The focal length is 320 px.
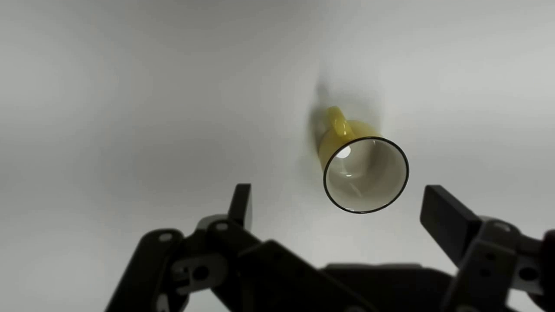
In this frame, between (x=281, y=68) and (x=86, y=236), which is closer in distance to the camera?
(x=281, y=68)

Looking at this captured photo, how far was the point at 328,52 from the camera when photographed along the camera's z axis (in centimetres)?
38.9

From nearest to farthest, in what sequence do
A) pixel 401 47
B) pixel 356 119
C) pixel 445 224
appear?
pixel 445 224
pixel 401 47
pixel 356 119

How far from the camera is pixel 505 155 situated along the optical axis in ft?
1.473

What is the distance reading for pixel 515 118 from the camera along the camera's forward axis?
0.428 metres

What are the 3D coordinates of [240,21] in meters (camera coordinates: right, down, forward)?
(-0.045, -0.160, 0.373)

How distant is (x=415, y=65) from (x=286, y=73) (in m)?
0.161

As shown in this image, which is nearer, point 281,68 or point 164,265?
point 164,265

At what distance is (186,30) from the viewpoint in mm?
377

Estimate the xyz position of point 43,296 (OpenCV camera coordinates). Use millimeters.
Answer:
(-401, 236, 542)

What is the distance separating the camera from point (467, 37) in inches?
15.17

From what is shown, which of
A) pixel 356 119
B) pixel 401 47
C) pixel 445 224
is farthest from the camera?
pixel 356 119

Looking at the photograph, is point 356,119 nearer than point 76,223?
Yes

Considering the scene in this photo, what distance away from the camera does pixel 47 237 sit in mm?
494

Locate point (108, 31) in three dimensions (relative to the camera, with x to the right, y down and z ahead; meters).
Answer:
(-0.202, -0.149, 0.376)

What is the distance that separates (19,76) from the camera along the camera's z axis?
15.55 inches

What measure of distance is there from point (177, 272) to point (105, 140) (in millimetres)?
387

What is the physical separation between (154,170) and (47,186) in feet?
0.521

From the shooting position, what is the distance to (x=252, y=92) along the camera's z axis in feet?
1.336

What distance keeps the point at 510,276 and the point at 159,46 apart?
398mm

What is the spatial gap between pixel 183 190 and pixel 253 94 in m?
0.174

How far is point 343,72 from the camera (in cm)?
39.9

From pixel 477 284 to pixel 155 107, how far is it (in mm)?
405
